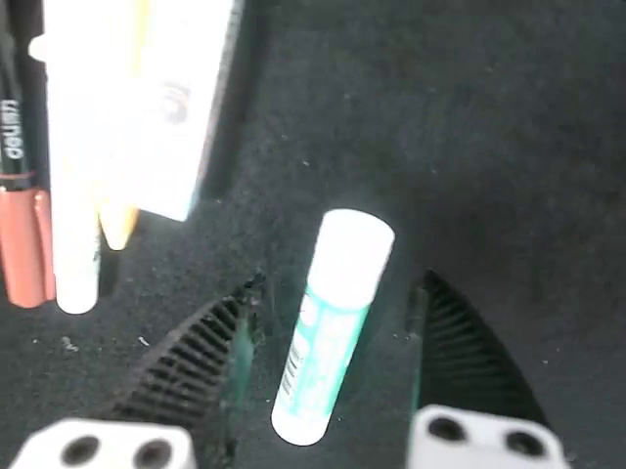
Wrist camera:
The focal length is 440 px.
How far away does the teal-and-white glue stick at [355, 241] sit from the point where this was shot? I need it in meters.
It's 0.121 meters away.
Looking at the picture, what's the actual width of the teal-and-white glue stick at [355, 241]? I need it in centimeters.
Around 1.9 centimeters, I'd say.
